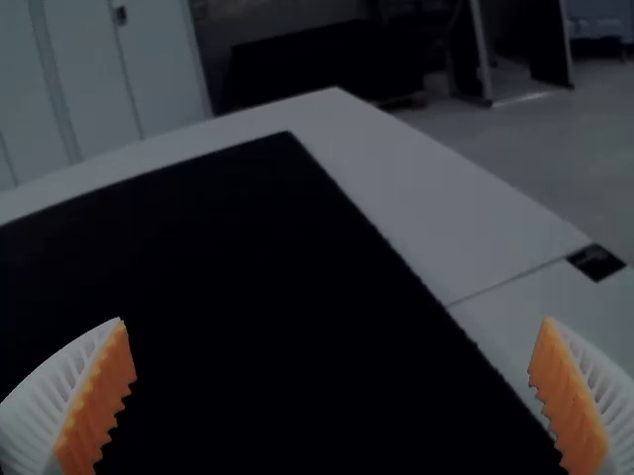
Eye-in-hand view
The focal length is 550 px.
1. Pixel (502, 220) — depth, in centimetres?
55.0 cm
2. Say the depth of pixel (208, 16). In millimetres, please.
3523 mm
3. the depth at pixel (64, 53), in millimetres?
2883 mm
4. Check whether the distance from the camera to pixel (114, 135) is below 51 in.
No
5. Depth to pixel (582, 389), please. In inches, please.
3.8 in
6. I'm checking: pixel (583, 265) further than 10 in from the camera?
Yes
